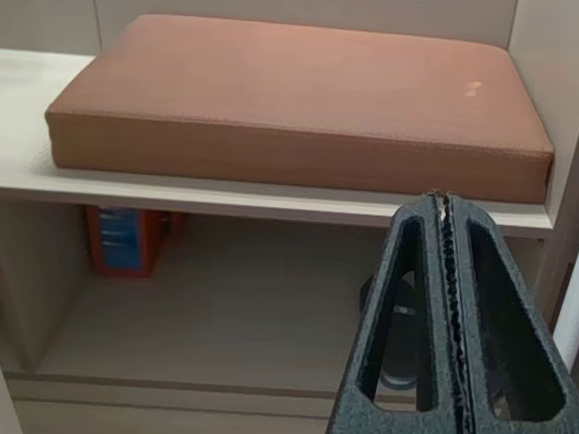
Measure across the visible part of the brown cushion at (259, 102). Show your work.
True size ≈ 68.2 cm
Opposite edges: (66, 87), (541, 124)
Apparent size = √((541 - 66)² + (124 - 87)²) = 476 px
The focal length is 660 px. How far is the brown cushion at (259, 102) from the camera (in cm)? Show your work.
Distance from the camera = focal length × true size / apparent size = 660 × 68.2 / 476 = 94.6 cm
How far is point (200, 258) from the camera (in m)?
1.319
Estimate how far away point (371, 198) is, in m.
0.921
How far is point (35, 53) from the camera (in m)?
1.247
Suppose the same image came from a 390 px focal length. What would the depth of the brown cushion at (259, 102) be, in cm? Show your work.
Distance from the camera = focal length × true size / apparent size = 390 × 68.2 / 476 = 55.9 cm
